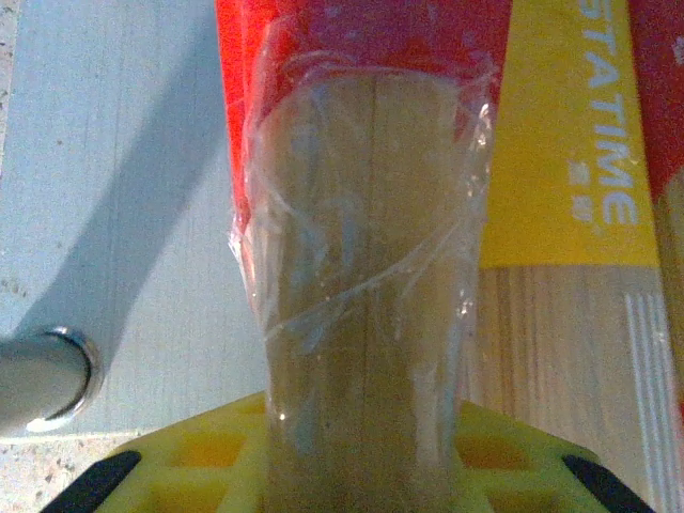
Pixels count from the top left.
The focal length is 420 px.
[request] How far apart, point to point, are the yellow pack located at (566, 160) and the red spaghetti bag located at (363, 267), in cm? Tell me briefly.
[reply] It's about 12.7 cm.
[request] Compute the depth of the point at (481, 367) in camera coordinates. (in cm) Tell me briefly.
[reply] The depth is 14.5 cm.
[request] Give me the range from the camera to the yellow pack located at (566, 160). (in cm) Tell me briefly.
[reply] Roughly 15.2 cm.
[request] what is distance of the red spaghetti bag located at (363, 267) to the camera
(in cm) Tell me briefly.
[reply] Somewhere near 5.9 cm.
